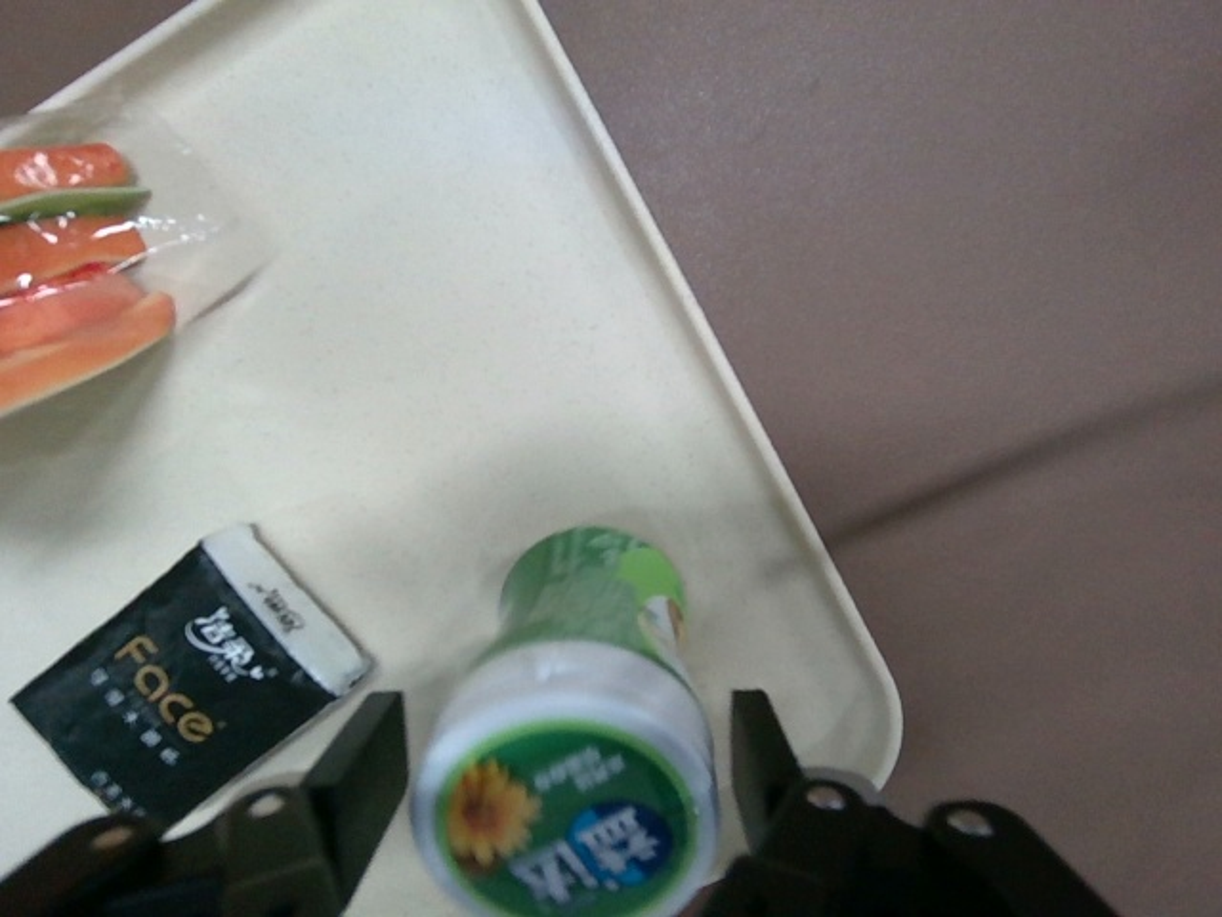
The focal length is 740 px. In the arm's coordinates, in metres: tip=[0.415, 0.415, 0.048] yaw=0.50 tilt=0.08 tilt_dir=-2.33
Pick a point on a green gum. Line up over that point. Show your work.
Green gum: at (571, 734)
Spot straight below the gripper: (573, 712)
Error right in the picture ≈ 0.005 m
Error up in the picture ≈ 0.013 m (as if seen from straight overhead; perspective puts the point's pixel below the landing spot)
Picture right, in the arm's axes = (cos(yaw), sin(yaw)) = (cos(0.50), sin(0.50)) = (0.878, 0.479)
Picture up, in the arm's axes = (-sin(yaw), cos(yaw)) = (-0.479, 0.878)
Move = error right · picture right + error up · picture up = 0.005 · (0.878, 0.479) + 0.013 · (-0.479, 0.878) = (-0.002, 0.014) m
Target = tip + move = (0.415, 0.415) + (-0.002, 0.014) = (0.413, 0.429) m
Distance to move = √((-0.002)² + 0.014²) = 0.014 m
Lined up before moving (within 0.02 m)? 0.014 < 0.02, so yes
